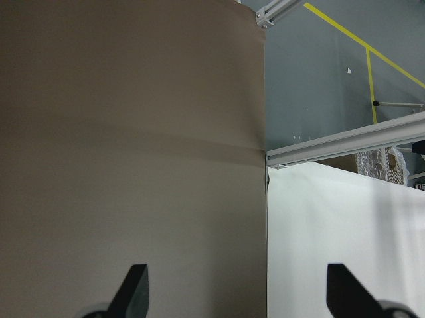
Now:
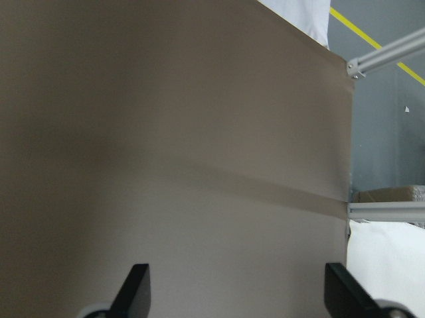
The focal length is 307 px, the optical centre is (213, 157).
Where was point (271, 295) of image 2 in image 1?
[184, 244]
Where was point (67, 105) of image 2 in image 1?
out of view
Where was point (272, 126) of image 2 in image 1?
[174, 78]
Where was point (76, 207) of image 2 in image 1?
out of view
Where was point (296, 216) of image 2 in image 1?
[207, 166]
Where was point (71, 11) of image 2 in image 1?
out of view
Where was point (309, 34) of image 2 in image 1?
out of view
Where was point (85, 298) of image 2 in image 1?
out of view
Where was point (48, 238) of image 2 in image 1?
out of view
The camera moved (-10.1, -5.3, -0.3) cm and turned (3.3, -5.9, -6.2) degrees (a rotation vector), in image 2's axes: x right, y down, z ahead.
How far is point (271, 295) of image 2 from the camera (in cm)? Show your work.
Match in image 1: (184, 244)
Lens distortion: small
With the camera's turn undone = (184, 244) rotated by (-3.3, 5.9, 6.2) degrees = (205, 261)
Disparity in x = 205 - 271 = -66 px
Pixels from centre = 205 - 213 = -8 px
Depth = (focal length × move right - pixels from centre × move ahead) / disparity = (307 × (-10.1) - (-8) × (-0.3)) / (-66) = (-3100.7 - 2.4) / (-66) = -3103.1 / (-66) = 47.0 cm
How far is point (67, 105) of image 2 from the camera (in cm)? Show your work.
Match in image 1: out of view, so can't triangulate
Depth ≈ 36.3 cm
